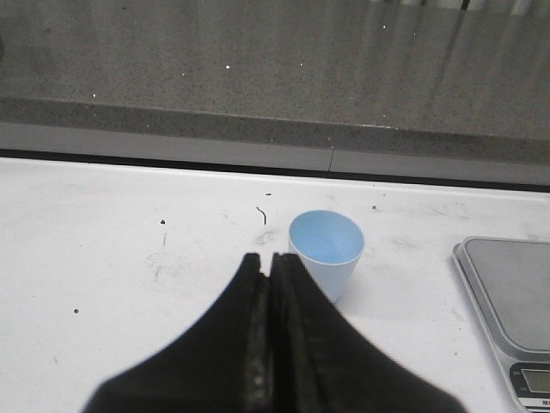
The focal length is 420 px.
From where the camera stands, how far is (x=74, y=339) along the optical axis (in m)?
0.393

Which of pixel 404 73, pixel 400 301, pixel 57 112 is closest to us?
pixel 400 301

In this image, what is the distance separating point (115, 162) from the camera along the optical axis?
612 mm

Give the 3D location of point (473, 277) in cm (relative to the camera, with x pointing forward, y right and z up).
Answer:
(45.3, 21.1, -9.6)

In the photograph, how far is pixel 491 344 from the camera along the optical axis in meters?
0.406

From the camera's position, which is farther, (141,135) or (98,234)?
(141,135)

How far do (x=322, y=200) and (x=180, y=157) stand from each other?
0.213m

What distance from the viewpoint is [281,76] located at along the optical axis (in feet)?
2.185

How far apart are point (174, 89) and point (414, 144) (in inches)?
13.62

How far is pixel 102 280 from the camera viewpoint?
448 mm

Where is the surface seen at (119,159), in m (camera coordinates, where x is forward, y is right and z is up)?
(0.610, -0.226, 0.040)

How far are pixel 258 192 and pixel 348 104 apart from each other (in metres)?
0.183

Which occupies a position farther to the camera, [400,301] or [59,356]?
[400,301]

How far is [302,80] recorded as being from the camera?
0.662m

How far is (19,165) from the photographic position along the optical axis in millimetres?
587

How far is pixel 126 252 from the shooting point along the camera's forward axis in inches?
18.95

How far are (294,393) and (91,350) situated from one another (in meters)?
0.375

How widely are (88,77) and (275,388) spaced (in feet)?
2.020

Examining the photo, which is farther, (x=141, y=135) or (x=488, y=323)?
(x=141, y=135)

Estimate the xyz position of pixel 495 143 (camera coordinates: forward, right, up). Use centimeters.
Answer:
(58.3, 30.1, 6.0)

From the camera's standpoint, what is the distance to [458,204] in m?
0.602

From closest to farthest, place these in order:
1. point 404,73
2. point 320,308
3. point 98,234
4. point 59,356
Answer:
1. point 320,308
2. point 59,356
3. point 98,234
4. point 404,73

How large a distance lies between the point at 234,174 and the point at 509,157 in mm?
391
